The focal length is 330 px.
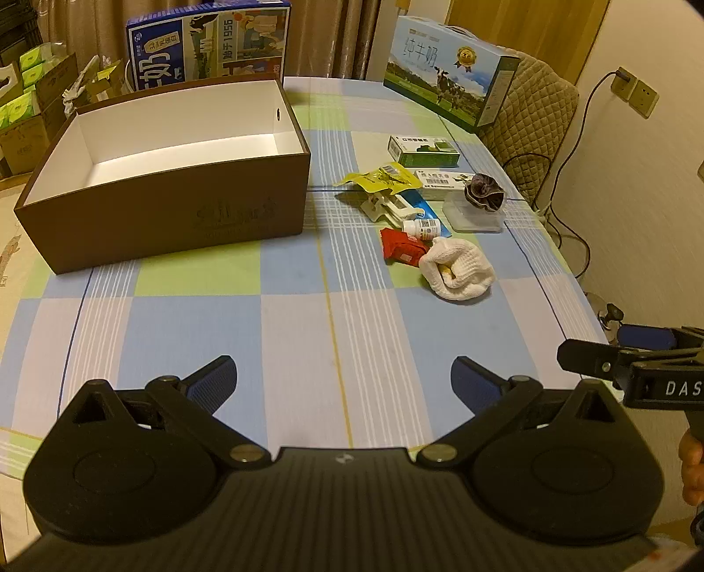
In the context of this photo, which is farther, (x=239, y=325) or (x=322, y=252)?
(x=322, y=252)

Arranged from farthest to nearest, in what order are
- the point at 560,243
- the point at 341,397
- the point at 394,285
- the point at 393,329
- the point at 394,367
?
1. the point at 560,243
2. the point at 394,285
3. the point at 393,329
4. the point at 394,367
5. the point at 341,397

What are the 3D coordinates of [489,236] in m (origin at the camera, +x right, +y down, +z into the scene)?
(0.218, -0.063, 0.456)

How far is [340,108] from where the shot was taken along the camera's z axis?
0.629 meters

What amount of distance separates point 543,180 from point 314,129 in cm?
86.5

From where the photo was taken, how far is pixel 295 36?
1313 mm

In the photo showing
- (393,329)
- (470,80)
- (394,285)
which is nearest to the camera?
(393,329)

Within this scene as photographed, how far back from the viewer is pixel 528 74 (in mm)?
697

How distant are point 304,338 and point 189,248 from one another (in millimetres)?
177

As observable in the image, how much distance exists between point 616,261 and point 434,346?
31.10 inches

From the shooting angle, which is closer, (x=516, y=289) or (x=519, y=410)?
(x=519, y=410)

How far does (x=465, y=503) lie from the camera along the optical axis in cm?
4.4

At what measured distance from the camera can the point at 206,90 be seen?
41.6 cm

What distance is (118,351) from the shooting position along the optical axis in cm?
27.1

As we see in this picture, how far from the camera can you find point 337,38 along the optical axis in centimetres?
127.2

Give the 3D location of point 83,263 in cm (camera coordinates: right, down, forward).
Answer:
(-32.1, -1.8, 30.9)

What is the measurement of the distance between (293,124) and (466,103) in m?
0.471

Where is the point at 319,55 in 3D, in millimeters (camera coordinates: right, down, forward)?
(-125, -1117, 1371)

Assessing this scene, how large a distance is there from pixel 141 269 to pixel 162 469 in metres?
0.354

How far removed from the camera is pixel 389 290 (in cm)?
36.9

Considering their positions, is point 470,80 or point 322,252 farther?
point 470,80

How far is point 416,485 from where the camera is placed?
5.0 centimetres

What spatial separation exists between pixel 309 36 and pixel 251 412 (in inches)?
66.73
